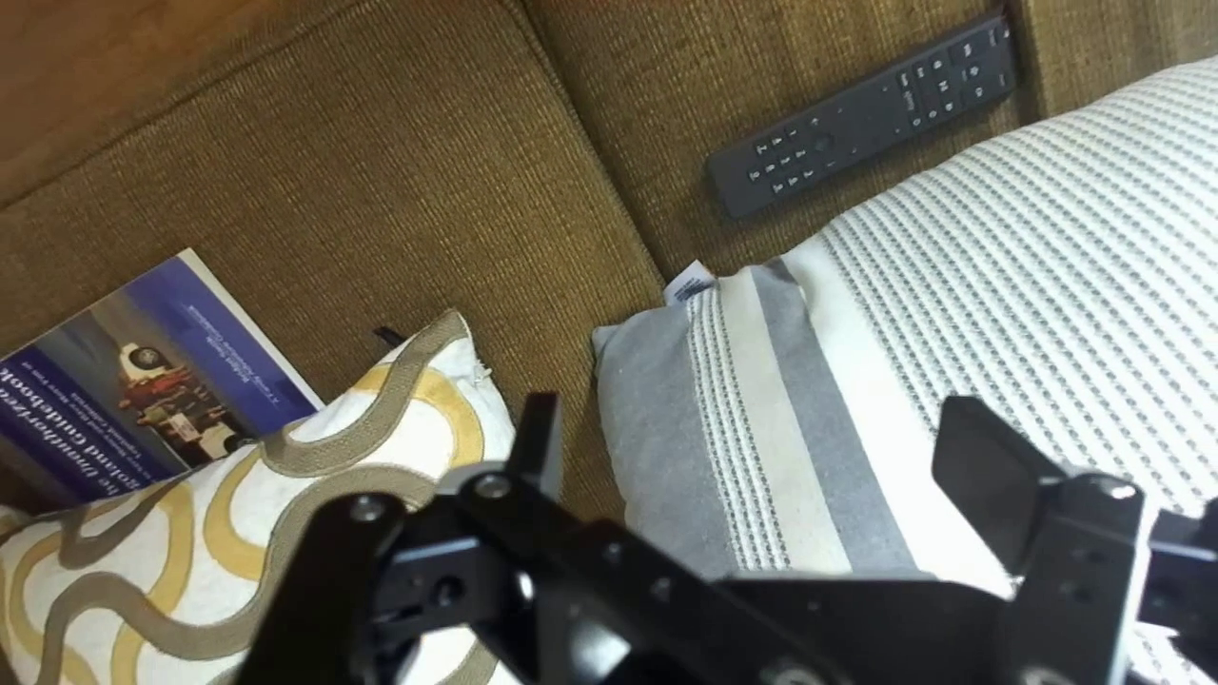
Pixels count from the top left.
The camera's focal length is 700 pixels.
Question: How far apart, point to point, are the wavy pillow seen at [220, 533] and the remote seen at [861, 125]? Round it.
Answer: Approx. 45 cm.

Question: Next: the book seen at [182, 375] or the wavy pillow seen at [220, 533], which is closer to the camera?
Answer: The wavy pillow.

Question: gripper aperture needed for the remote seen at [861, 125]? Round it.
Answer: Approx. 4 cm.

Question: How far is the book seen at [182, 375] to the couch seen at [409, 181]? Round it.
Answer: Approx. 23 cm.

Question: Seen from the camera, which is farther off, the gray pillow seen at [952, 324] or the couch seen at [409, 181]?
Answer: The couch.

